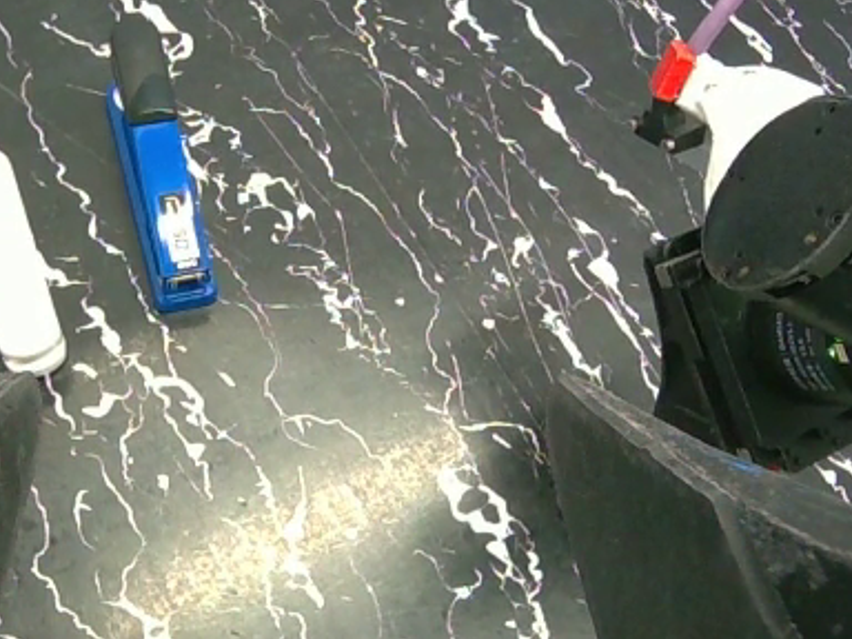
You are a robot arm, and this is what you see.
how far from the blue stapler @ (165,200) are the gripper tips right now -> 29.5 cm
